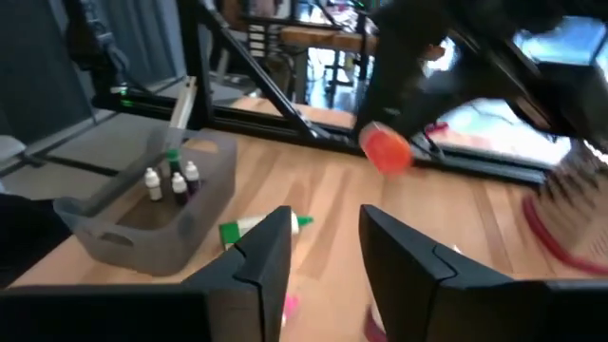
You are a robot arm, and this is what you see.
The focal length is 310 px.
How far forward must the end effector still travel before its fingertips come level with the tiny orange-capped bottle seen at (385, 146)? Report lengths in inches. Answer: 2.0
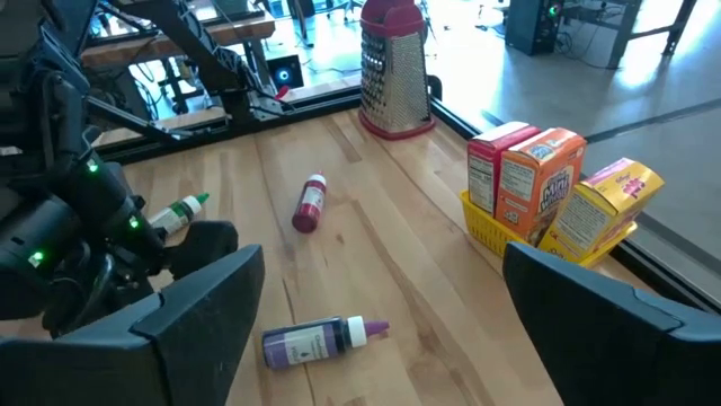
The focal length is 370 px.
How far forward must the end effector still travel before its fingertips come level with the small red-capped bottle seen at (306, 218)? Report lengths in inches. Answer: 13.6
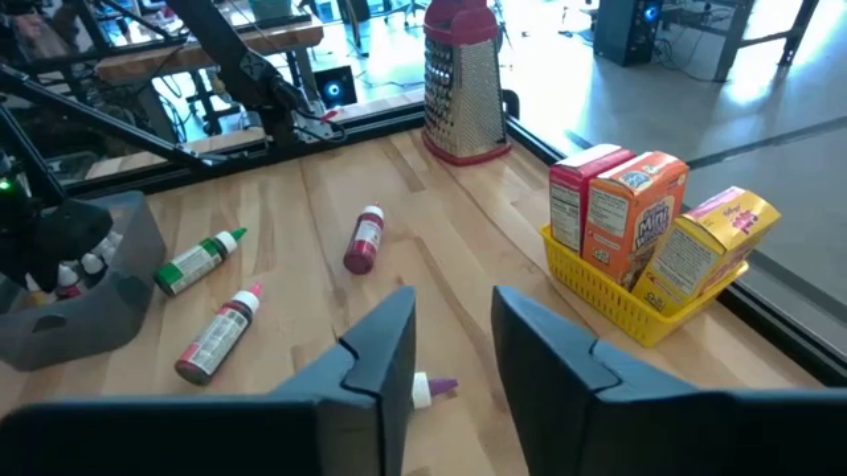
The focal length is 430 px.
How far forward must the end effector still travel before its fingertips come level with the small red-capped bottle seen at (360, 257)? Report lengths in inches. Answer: 13.5
